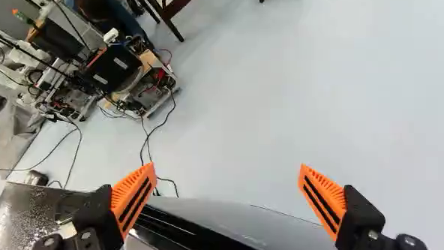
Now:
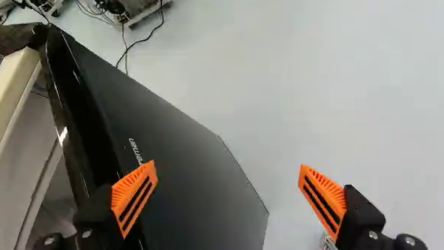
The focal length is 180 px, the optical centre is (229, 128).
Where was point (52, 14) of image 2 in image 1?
[80, 120]
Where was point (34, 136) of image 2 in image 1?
out of view
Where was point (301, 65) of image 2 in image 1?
[312, 115]
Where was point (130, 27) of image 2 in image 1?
[148, 117]
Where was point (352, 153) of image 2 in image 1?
[403, 194]
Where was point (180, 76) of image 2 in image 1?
[199, 150]
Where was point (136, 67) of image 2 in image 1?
[158, 150]
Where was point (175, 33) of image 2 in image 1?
[187, 113]
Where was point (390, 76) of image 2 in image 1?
[406, 103]
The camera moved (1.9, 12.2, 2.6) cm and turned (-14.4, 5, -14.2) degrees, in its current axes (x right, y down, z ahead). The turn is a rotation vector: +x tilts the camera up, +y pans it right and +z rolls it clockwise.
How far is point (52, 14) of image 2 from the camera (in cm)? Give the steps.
Match in image 1: (80, 120)
Lens distortion: too large to triangulate
Depth: about 173.4 cm
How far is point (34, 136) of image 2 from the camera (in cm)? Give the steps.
Match in image 1: out of view, so can't triangulate
Depth: about 33.9 cm
